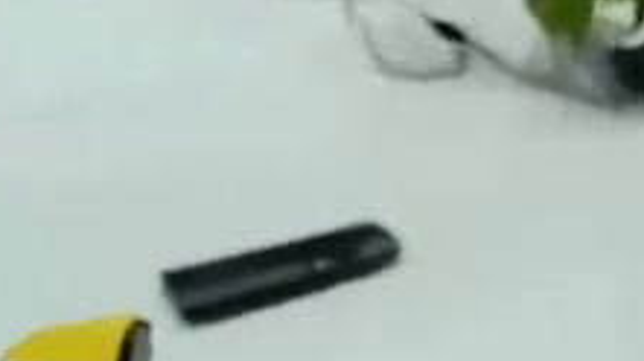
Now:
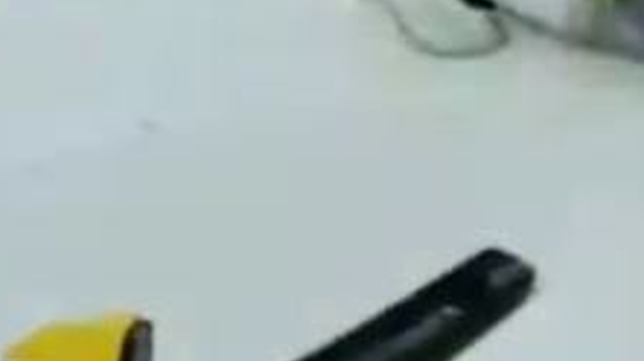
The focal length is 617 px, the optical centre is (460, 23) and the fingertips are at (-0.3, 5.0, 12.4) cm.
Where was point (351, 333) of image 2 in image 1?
[231, 260]
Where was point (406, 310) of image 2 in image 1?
[281, 254]
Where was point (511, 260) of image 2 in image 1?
[386, 236]
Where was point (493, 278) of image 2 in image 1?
[366, 248]
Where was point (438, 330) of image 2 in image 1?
[302, 275]
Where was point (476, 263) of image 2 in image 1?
[354, 233]
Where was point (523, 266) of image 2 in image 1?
[393, 242]
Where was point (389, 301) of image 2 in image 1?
[268, 244]
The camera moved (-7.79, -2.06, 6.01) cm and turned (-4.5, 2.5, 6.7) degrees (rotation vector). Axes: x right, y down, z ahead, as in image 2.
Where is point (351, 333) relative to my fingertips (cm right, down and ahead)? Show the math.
Same point in image 1: (231, 260)
Lens distortion: too large to triangulate
Estimated depth ≈ 26.4 cm
Right of the camera ≈ -5.2 cm
Down from the camera ≈ 14.7 cm
Offset = (right, down, depth) - fingertips = (-5.2, 14.7, 26.4) - (-0.3, 5.0, 12.4) = (-4.9, 9.7, 14.0) cm
Between the fingers? no
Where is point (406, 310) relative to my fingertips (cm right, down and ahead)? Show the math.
Same point in image 1: (281, 254)
Lens distortion: too large to triangulate
Estimated depth ≈ 28.3 cm
Right of the camera ≈ -2.7 cm
Down from the camera ≈ 14.2 cm
Offset = (right, down, depth) - fingertips = (-2.7, 14.2, 28.3) - (-0.3, 5.0, 12.4) = (-2.4, 9.2, 15.9) cm
Between the fingers? no
